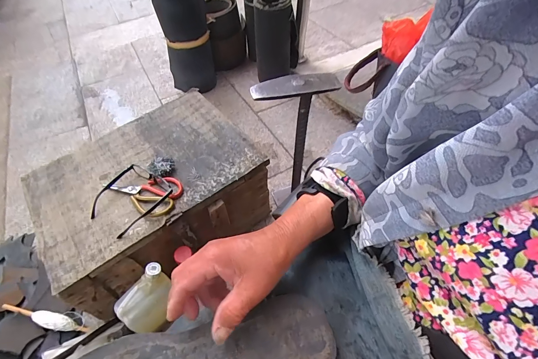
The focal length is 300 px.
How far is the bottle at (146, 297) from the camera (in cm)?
60.7
